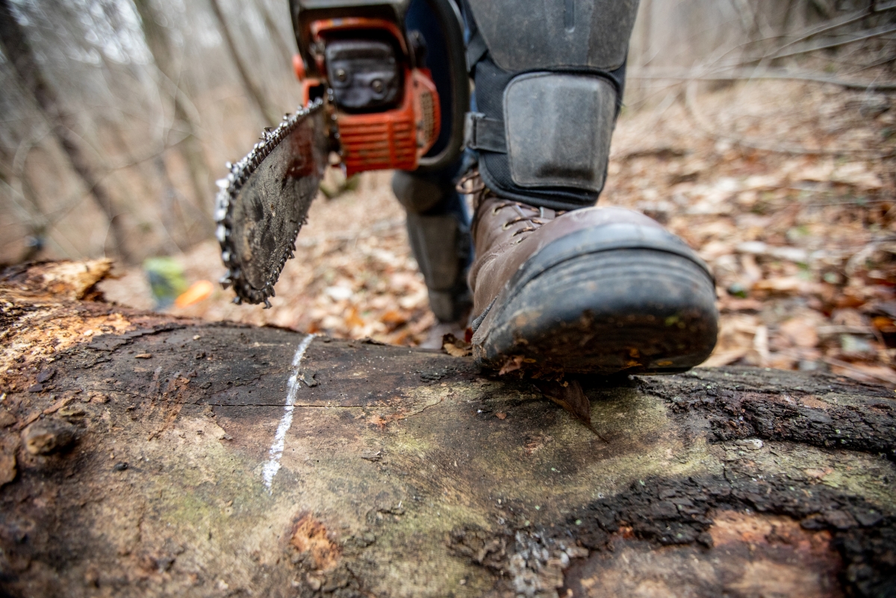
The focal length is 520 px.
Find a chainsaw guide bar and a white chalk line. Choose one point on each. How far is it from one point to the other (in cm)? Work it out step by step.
Chainsaw guide bar: at (269, 202), depth ~ 33.1 cm
White chalk line: at (287, 415), depth ~ 30.6 cm
Difference in the image plane ~ 13.0 cm
Depth difference = 33.1 - 30.6 = 2.5 cm
Straight-line distance = sqrt(difference in the image plane**2 + depth difference**2) = sqrt(13.0**2 + 2.5**2) = 13.2 cm
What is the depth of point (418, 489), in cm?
27.5
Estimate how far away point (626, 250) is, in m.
0.252
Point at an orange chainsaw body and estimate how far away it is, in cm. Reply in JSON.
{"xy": [384, 125], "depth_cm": 47.4}
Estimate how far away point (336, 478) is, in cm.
27.3
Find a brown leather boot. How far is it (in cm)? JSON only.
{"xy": [585, 291], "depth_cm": 24.5}
